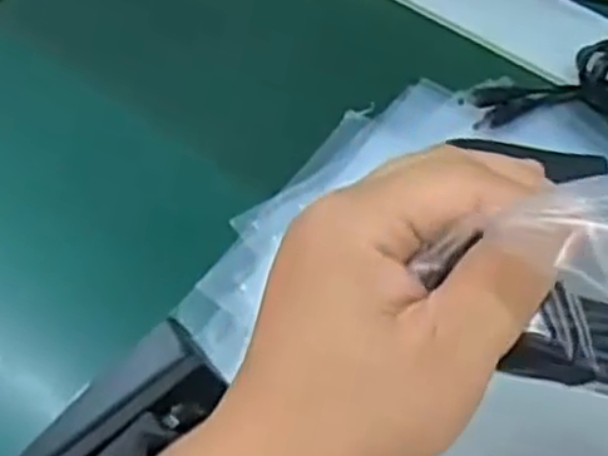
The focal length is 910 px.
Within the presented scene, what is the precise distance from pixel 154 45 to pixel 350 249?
14.63 inches

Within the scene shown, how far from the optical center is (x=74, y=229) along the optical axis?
548 mm

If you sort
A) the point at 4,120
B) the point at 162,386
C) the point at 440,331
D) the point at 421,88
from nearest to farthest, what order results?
the point at 440,331 < the point at 162,386 < the point at 421,88 < the point at 4,120

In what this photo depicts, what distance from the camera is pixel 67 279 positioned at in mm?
551

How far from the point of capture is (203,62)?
57.1cm

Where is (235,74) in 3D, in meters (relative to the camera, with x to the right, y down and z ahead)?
(-0.042, -0.096, 0.579)

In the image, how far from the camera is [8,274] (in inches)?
20.86

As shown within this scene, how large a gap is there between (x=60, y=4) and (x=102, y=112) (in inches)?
2.51

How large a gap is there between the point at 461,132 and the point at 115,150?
0.24 meters

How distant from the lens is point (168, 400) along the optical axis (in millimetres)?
264

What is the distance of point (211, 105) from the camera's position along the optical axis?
57.8cm

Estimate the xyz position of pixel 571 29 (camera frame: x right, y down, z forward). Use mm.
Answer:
(131, -98, 438)

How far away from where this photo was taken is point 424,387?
0.21 metres

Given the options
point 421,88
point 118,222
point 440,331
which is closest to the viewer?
point 440,331

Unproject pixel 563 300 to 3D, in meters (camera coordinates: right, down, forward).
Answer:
(0.065, 0.018, 0.223)

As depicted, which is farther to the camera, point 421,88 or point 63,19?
point 63,19

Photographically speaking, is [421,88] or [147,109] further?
[147,109]

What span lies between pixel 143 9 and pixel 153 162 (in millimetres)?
90

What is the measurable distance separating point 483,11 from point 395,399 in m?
0.29

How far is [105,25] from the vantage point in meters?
0.53

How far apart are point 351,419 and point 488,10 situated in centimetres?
30.1

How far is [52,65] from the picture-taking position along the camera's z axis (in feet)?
1.71

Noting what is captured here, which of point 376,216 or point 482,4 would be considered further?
point 482,4
